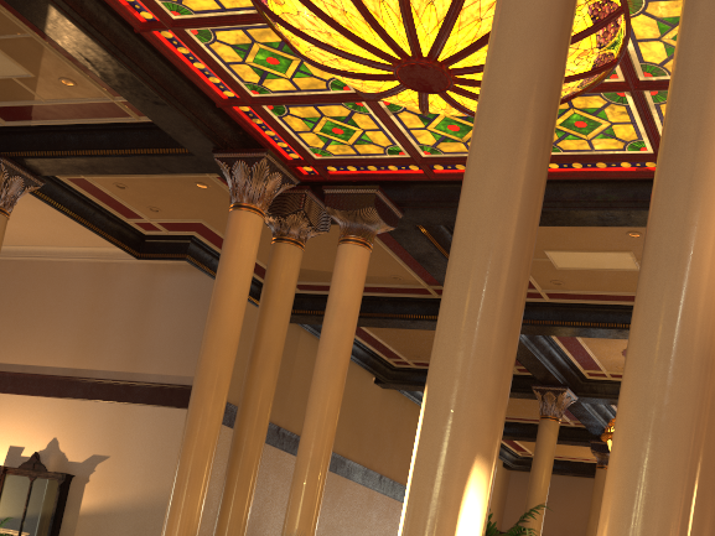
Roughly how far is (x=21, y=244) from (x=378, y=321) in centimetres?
569

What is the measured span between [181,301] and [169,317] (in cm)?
29

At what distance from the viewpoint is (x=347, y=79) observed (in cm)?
941

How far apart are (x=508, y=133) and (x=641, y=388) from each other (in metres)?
1.26

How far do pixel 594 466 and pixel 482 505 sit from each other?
72.5 ft

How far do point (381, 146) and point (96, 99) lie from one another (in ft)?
9.57

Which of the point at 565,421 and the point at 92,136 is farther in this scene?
the point at 565,421

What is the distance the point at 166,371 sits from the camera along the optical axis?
15.7m

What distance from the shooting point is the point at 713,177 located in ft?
13.7

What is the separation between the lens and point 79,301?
55.5 feet

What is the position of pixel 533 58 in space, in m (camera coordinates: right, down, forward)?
(0.73, -0.85, 4.74)

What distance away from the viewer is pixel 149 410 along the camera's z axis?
15615 mm

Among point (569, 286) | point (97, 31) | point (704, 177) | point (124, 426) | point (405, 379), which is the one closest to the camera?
point (704, 177)

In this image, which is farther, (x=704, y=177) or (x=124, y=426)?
(x=124, y=426)

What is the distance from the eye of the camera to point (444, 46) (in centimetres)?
833

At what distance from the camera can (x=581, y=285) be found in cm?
1406

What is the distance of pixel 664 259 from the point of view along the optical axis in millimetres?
4115

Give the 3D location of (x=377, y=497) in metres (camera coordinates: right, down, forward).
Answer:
(0.39, 4.35, 20.48)

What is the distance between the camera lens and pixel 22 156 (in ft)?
42.6

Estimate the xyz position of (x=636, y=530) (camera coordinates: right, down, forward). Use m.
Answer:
(1.02, 0.93, 3.75)

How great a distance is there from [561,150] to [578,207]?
0.75 metres

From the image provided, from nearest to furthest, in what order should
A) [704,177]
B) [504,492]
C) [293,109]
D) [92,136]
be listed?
[704,177]
[293,109]
[92,136]
[504,492]
